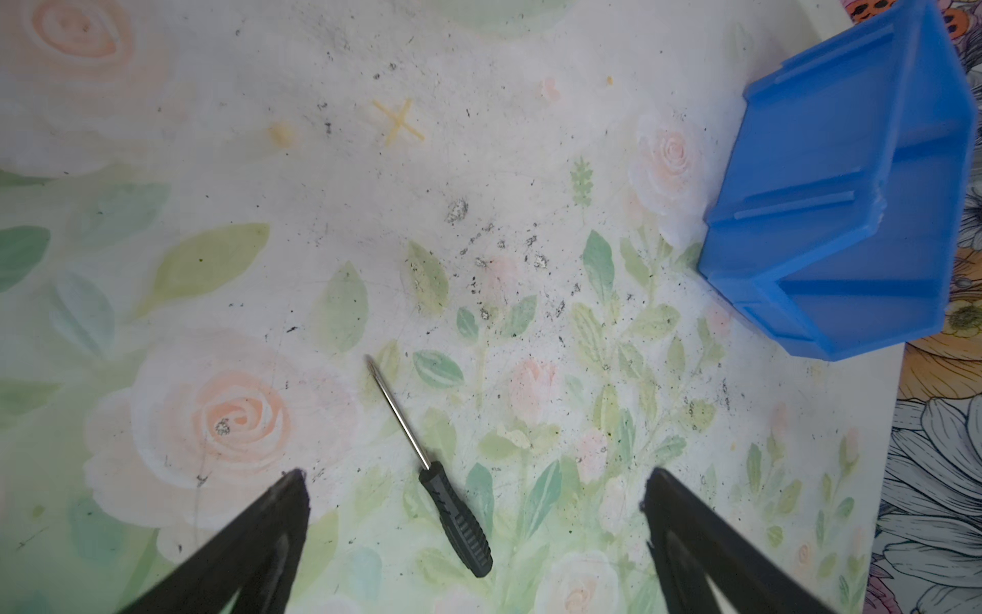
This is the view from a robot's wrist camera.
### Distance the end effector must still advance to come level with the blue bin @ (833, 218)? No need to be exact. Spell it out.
six inches

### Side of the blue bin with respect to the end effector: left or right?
right

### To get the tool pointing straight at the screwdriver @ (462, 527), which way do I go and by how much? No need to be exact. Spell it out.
left by zero inches, then down by five inches

